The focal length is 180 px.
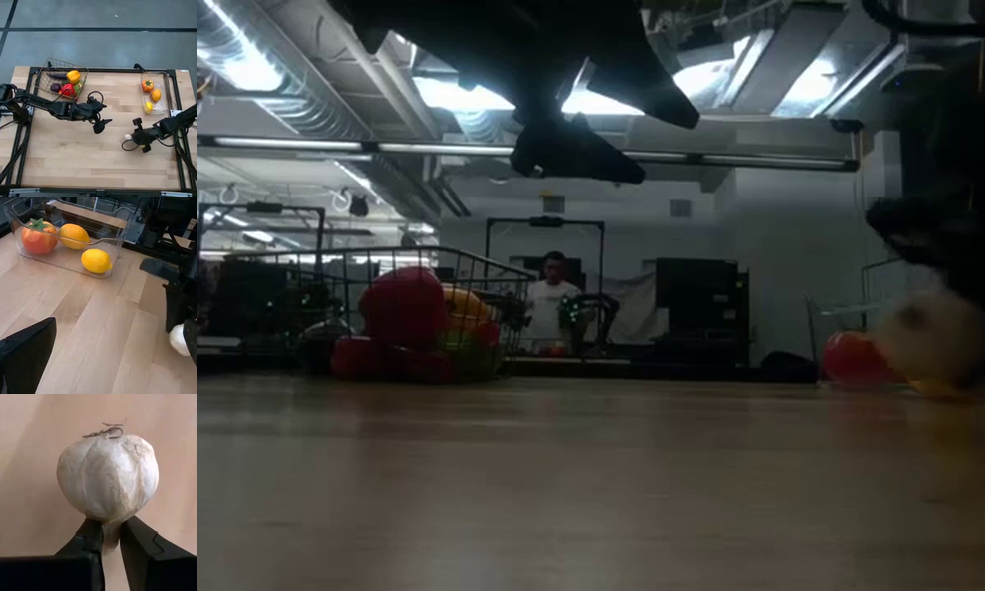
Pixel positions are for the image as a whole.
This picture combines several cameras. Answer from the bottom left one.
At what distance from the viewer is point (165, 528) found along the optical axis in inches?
5.73

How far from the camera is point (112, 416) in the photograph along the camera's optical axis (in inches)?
5.98

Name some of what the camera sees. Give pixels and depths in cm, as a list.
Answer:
- white garlic bulb (107, 476): 6.9 cm

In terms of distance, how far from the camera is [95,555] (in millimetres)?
60

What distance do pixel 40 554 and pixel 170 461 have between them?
13.0 cm

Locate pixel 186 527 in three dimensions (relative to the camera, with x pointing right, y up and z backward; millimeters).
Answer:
(74, -30, -151)

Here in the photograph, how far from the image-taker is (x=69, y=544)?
6.7 centimetres

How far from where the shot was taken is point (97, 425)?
0.481 ft

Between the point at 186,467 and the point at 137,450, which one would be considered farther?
the point at 186,467

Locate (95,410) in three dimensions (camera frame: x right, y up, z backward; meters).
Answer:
(-0.003, 0.069, -0.149)

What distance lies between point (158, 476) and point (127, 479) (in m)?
0.018

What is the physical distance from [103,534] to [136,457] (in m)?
0.039

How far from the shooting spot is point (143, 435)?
15.7cm

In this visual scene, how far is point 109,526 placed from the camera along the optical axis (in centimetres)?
8.8

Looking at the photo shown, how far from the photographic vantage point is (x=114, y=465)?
0.225ft

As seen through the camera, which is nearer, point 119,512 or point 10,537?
point 119,512

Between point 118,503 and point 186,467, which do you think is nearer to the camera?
point 118,503

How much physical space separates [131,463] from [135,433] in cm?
9.4
